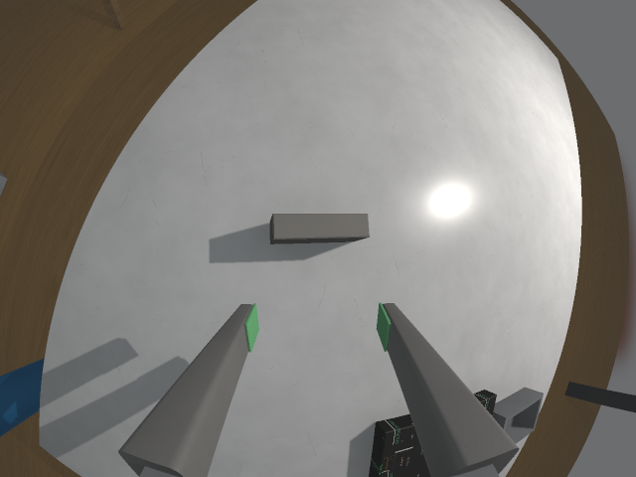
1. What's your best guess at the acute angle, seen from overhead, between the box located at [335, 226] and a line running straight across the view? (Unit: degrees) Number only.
3
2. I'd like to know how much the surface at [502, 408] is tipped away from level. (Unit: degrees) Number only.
90
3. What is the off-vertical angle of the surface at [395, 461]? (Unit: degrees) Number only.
90
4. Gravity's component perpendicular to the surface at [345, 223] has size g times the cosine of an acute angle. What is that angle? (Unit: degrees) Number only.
0
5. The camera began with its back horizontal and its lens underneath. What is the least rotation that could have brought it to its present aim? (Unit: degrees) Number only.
15
